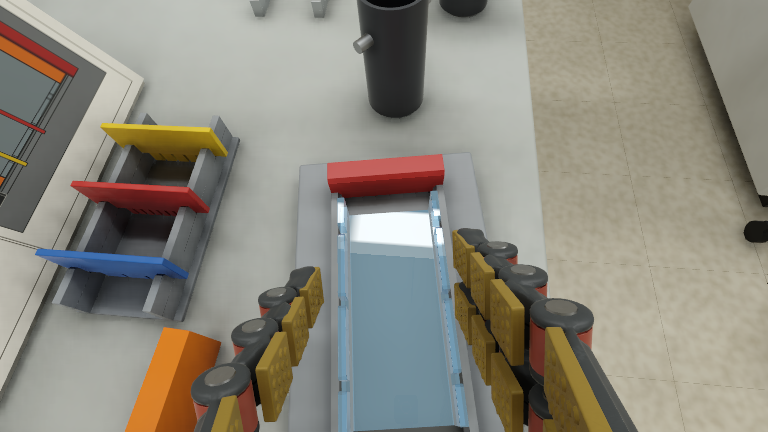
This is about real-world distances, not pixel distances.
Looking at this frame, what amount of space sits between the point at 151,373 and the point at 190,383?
0.070 ft

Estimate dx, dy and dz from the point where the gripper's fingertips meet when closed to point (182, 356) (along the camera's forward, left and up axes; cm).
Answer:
(2.8, 10.2, -3.5)

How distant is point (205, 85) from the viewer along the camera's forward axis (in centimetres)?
33.0

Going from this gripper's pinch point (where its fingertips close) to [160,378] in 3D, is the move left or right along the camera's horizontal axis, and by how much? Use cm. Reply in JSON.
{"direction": "left", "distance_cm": 11.0}

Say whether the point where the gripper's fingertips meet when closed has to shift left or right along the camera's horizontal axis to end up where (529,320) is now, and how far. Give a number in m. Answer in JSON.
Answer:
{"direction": "right", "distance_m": 0.039}

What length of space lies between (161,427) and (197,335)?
0.043 meters

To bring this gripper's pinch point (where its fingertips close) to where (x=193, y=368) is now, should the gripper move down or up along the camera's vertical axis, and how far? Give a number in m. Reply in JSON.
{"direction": "down", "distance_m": 0.046}

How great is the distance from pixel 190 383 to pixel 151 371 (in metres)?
0.022

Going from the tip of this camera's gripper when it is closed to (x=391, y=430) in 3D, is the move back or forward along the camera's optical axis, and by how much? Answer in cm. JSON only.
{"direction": "forward", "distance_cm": 3.1}

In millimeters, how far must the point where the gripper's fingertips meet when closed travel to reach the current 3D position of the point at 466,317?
34

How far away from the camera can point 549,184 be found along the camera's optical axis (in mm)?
1247

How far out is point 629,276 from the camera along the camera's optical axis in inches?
43.45

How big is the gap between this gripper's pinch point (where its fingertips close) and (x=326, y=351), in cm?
7.2

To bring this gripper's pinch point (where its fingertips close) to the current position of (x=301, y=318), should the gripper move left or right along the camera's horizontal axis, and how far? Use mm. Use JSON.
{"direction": "left", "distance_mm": 33}

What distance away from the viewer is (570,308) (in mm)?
98

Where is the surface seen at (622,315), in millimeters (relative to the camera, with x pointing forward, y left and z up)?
(1058, -649, -271)

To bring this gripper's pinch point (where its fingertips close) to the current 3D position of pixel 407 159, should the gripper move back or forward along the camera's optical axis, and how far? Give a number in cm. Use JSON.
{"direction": "forward", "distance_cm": 7.6}

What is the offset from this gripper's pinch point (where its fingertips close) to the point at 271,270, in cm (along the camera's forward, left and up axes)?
(8.9, 7.5, -0.1)

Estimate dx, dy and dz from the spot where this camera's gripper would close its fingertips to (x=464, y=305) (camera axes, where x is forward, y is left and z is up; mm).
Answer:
(0, -32, -4)

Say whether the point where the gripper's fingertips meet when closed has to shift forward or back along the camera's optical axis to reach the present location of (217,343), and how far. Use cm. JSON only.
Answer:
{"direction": "forward", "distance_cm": 6.2}
